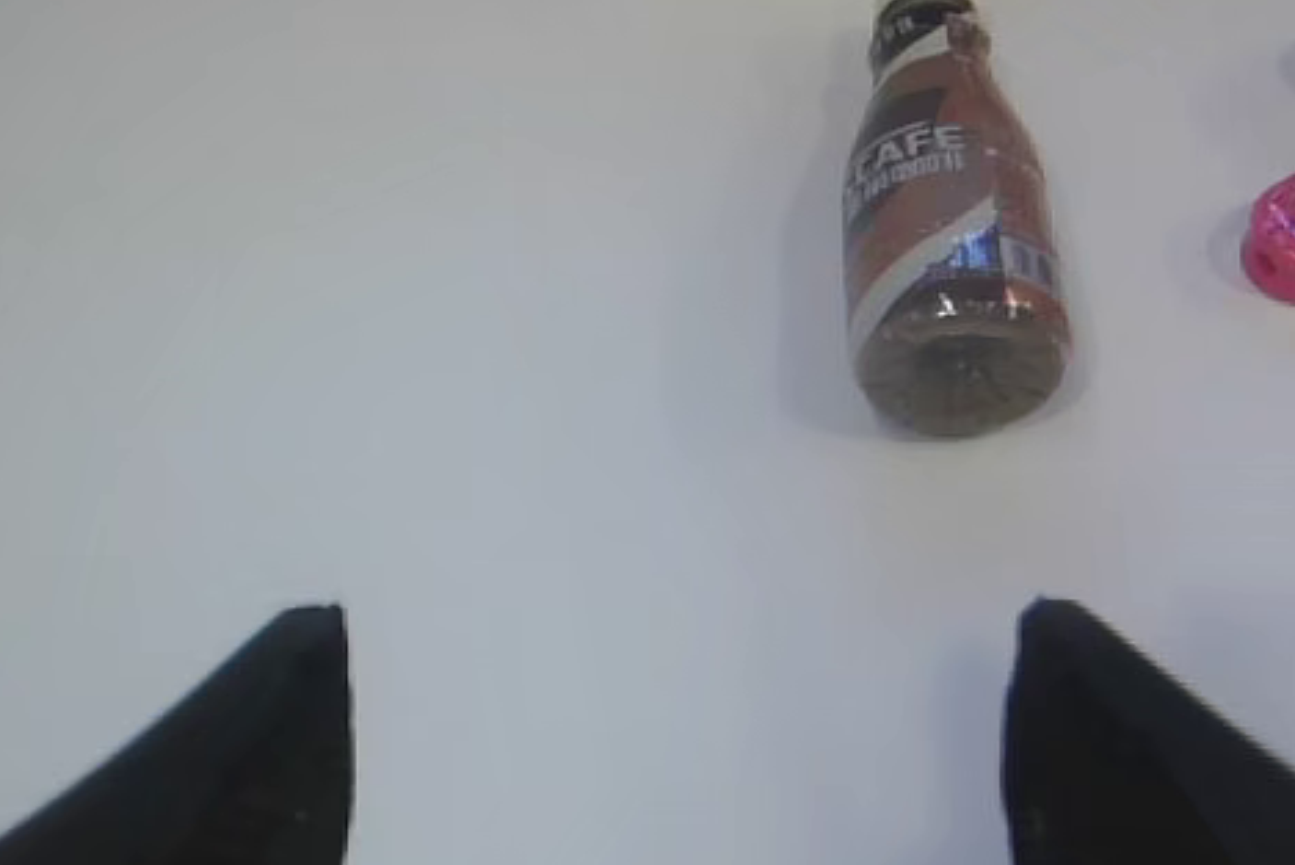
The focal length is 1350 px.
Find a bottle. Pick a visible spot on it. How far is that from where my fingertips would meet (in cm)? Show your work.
Where the fingertips would meet: at (676, 700), depth ≈ 12.0 cm
Bottle: at (953, 269), depth ≈ 34.8 cm
Ahead = object depth - fingertip depth = 34.8 - 12.0 = 22.8 cm
Right of the fingertips ≈ 7.5 cm
Down from the fingertips ≈ -5.0 cm
Straight-line distance = sqrt(ahead^2 + right^2 + down^2) = sqrt(22.8^2 + 7.5^2 + (-5.0)^2) = 24.5 cm
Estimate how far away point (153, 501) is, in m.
0.409
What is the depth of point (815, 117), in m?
0.467
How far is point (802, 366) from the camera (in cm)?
40.6
